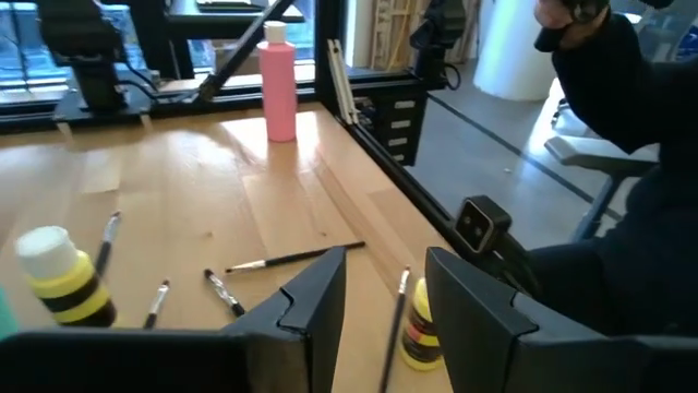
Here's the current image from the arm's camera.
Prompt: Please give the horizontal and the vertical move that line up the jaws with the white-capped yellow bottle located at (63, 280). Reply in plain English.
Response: For a straight-on approach to the white-capped yellow bottle located at (63, 280), shift the end effector 19.8 centimeters left and 7.1 centimeters down.

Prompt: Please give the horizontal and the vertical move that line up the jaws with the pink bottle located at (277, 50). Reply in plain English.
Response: For a straight-on approach to the pink bottle located at (277, 50), shift the end effector 11.0 centimeters left and 8.2 centimeters up.

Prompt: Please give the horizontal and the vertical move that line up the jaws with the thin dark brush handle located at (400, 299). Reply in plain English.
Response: For a straight-on approach to the thin dark brush handle located at (400, 299), shift the end effector 3.3 centimeters right and 13.9 centimeters down.

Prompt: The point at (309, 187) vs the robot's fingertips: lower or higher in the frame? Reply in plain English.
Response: In the frame, the point at (309, 187) appears higher than the robot's fingertips.

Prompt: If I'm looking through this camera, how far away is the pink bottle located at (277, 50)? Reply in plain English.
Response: The pink bottle located at (277, 50) sits 46.4 centimeters from the camera.

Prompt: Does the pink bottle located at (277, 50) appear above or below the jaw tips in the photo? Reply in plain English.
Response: The pink bottle located at (277, 50) appears above the jaw tips in the photo.

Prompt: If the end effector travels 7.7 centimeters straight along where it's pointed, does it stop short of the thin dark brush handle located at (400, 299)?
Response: yep

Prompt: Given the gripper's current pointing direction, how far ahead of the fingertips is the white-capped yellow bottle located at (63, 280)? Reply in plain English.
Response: The approach depth from the fingertips to the white-capped yellow bottle located at (63, 280) is about 9.8 centimeters.

